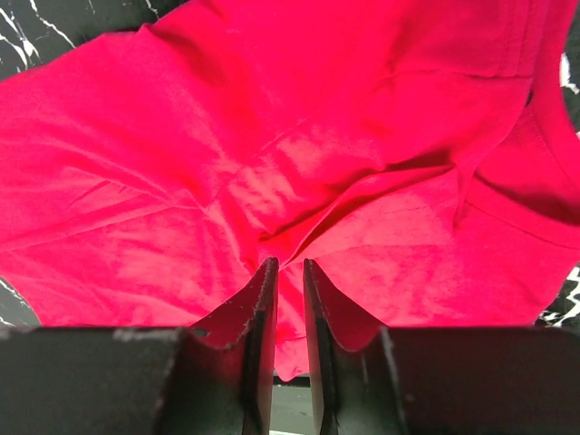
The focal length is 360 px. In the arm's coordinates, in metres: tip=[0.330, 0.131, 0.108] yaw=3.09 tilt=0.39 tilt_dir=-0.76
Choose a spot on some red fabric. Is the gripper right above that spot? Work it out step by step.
Red fabric: pixel (363, 138)
Going straight down, the gripper lands at: (334, 170)
Offset right in the image ≈ 0.017 m
Offset up in the image ≈ 0.025 m
Image right, in the arm's axes = (cos(yaw), sin(yaw)) = (cos(3.09), sin(3.09)) = (-0.999, 0.052)
Image up, in the arm's axes = (-sin(yaw), cos(yaw)) = (-0.052, -0.999)
Move = offset right × image right + offset up × image up = 0.017 × (-0.999, 0.052) + 0.025 × (-0.052, -0.999) = (-0.018, -0.024) m
Target = tip + move = (0.330, 0.131) + (-0.018, -0.024) = (0.312, 0.107) m
Distance to move = √((-0.018)² + (-0.024)²) = 0.030 m
Lined up (within 0.02 m)? 0.030 ≥ 0.02, so no
